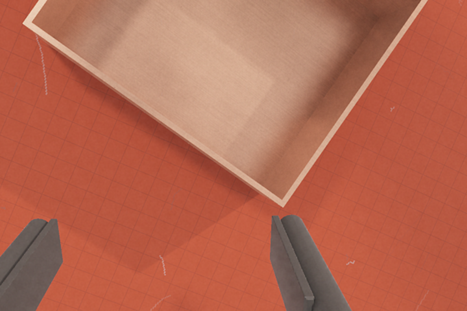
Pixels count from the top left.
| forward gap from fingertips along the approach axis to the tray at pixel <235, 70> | 103 mm. |
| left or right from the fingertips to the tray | Right. |
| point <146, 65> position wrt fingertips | Left by 15 mm; up by 42 mm; forward by 98 mm. |
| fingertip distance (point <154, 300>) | 108 mm. |
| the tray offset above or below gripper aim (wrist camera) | Up by 38 mm. |
